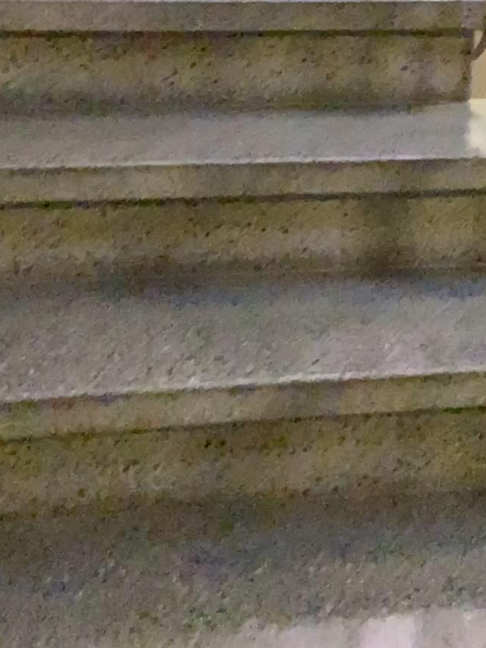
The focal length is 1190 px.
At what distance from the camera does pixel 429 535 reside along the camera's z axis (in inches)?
52.7

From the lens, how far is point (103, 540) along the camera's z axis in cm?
129

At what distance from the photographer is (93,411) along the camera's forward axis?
51.3 inches

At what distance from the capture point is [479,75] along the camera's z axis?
1925 mm

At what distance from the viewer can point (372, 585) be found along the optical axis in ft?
4.10

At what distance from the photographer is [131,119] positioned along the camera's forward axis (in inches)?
64.3

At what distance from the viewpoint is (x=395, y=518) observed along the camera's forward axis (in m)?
1.36

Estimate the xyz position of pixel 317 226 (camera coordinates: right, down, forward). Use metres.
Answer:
(0.10, -0.13, 1.61)

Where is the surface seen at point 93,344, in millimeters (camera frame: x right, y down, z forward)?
(-171, 23, 1373)

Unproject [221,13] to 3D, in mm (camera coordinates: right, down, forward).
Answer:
(-32, -465, 1750)

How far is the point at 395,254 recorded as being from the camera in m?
1.64

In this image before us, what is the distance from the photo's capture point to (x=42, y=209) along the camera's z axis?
1548mm
